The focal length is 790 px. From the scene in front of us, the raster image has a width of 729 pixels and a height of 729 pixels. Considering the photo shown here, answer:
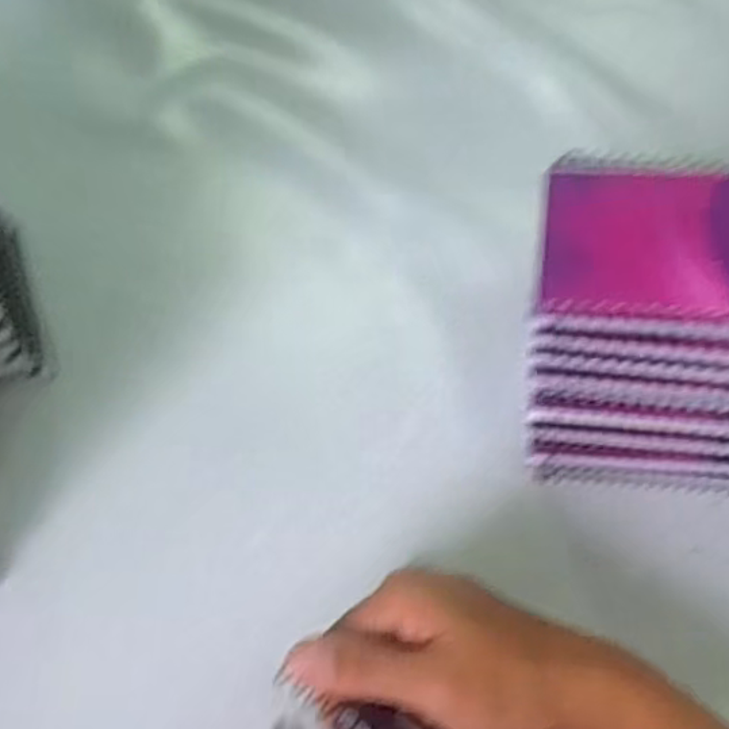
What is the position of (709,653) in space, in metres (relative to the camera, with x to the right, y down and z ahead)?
(0.147, 0.123, 0.316)

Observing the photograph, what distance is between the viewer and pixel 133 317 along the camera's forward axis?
470 mm

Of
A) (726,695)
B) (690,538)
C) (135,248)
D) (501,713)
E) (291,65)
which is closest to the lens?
(501,713)

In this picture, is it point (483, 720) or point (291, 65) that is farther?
point (291, 65)

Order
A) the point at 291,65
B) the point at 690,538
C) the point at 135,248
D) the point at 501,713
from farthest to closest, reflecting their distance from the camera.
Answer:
the point at 291,65
the point at 135,248
the point at 690,538
the point at 501,713

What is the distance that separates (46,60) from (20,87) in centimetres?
3.6

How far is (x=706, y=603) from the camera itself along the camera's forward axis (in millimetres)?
327

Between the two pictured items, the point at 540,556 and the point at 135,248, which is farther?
the point at 135,248

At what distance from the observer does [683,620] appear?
326 mm

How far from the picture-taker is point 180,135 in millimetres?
546

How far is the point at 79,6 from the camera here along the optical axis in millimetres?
618

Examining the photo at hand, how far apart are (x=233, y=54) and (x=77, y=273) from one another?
21.3cm

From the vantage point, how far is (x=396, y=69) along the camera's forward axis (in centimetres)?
58.2

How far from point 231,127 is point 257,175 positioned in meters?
0.042

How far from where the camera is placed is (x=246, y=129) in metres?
0.556

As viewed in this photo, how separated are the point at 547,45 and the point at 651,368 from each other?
354 mm

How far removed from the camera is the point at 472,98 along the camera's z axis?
22.15 inches

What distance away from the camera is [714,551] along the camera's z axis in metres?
0.339

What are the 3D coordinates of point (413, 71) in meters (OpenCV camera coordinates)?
(0.037, -0.206, 0.580)

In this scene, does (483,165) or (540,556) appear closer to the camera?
(540,556)

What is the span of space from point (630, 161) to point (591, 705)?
0.732 feet

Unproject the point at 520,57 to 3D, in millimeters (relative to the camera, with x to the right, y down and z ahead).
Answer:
(111, -214, 570)

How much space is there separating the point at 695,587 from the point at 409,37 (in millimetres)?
439
